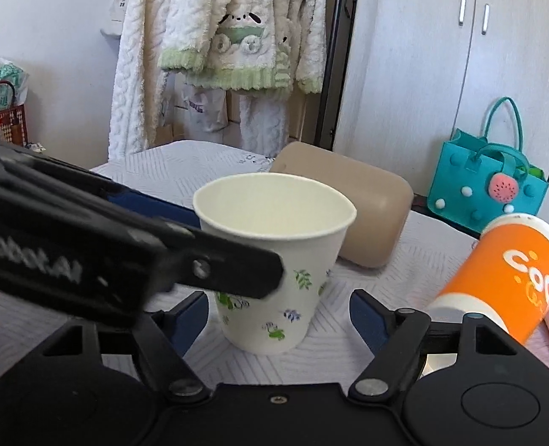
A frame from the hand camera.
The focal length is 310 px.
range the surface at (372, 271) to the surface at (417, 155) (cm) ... 73.1
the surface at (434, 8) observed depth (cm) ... 63.6
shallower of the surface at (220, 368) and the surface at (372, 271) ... surface at (220, 368)
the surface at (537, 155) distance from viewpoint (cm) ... 64.3
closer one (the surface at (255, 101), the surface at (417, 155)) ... surface at (417, 155)
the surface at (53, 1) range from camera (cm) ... 74.3
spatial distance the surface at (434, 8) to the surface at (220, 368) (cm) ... 95.0
